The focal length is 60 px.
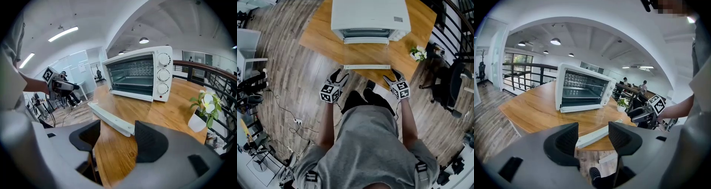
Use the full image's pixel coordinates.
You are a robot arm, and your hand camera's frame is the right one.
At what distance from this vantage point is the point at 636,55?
2.92m

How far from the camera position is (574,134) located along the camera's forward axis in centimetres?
8.2

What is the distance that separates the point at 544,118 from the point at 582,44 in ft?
18.73

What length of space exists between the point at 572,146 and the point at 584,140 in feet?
0.43

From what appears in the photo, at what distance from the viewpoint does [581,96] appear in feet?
1.38

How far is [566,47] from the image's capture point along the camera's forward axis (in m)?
4.24

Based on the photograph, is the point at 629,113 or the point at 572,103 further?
the point at 572,103

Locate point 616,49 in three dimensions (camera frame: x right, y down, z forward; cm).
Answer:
(166.3, -321.9, 332.3)

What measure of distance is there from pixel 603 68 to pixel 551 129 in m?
6.12

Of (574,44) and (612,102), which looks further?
(574,44)

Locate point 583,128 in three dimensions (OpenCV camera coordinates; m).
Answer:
(-0.044, 0.180, 0.274)

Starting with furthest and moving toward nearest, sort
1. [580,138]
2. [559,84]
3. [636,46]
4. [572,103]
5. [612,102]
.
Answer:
[636,46] → [612,102] → [572,103] → [559,84] → [580,138]

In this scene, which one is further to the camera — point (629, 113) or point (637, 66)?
point (637, 66)

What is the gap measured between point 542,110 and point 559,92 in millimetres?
169

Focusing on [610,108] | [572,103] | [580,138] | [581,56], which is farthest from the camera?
[581,56]

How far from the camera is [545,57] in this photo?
3.93 m

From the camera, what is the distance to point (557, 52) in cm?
416.9

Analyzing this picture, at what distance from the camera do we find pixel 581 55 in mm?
4943

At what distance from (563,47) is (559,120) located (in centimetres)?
639.5

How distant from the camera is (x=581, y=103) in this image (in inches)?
17.24

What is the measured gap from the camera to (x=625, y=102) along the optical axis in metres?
0.51

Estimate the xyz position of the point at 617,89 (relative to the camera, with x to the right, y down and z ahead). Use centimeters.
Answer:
(135.5, -26.5, 294.9)

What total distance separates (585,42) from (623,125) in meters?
5.48
